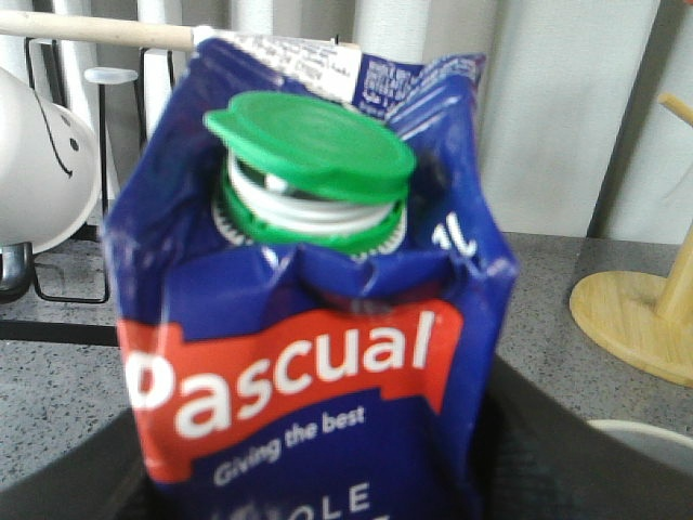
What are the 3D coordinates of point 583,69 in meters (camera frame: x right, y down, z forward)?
(0.192, -0.135, 0.436)

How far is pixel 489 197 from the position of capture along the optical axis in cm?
50.7

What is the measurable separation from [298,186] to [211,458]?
36mm

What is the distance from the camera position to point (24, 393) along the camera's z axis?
295 mm

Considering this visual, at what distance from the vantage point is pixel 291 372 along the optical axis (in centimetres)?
6.9

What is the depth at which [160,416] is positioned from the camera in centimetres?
6.3

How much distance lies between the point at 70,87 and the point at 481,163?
35.8 cm

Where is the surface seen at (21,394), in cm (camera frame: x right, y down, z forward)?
(-17.9, 8.7, 29.4)

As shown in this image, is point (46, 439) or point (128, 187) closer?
point (128, 187)

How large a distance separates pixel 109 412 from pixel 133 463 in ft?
0.809

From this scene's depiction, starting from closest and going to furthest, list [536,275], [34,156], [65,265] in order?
1. [34,156]
2. [65,265]
3. [536,275]

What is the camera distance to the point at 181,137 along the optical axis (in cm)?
7.4

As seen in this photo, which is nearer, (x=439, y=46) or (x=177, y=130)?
(x=177, y=130)

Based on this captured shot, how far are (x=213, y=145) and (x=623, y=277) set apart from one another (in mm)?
459

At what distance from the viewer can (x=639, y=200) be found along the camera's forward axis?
495 mm

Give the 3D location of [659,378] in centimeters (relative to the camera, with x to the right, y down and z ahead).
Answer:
(20.7, 9.4, 35.5)

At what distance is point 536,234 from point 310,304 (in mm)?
496

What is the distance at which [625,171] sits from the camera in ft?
1.570

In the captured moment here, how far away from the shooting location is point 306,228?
72mm

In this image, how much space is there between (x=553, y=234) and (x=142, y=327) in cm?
50.4

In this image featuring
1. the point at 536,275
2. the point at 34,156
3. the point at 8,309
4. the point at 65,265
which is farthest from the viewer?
the point at 536,275

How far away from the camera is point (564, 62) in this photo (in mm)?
435

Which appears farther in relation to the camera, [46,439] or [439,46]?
[439,46]
